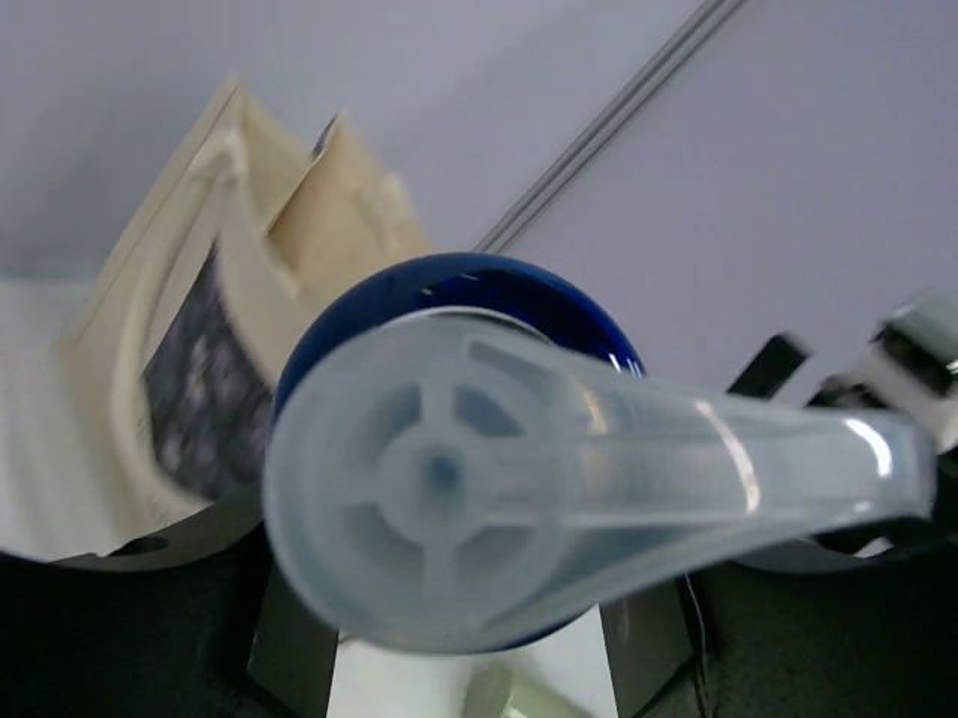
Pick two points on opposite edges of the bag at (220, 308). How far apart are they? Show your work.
Real span: about 34.2 cm
Edge pixels: (101, 468), (353, 132)
Span in the image = sqrt((353 - 101)^2 + (468 - 132)^2) = 420 px
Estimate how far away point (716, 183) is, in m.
0.775
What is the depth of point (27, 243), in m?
0.536
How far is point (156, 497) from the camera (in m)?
0.440
